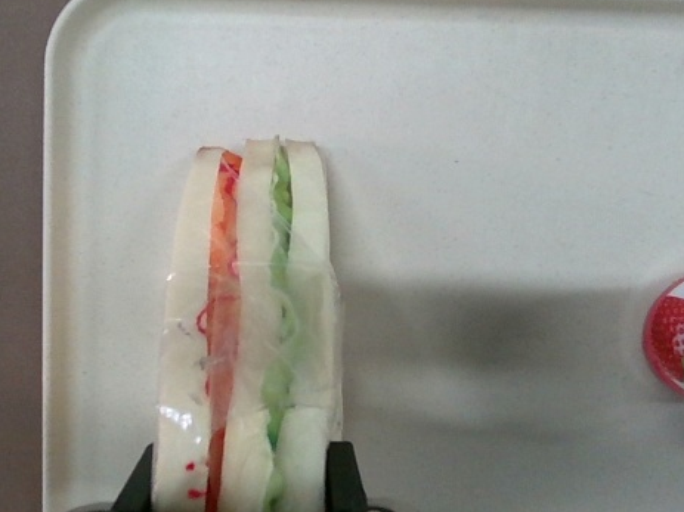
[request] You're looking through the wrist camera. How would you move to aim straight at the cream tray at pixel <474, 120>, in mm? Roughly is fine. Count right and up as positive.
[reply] +82, +95
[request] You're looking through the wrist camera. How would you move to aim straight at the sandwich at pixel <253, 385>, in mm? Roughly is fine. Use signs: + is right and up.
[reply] +4, +23
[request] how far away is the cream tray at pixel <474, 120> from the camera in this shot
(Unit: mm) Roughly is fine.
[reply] 210
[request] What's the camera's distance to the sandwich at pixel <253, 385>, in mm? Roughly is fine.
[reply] 145
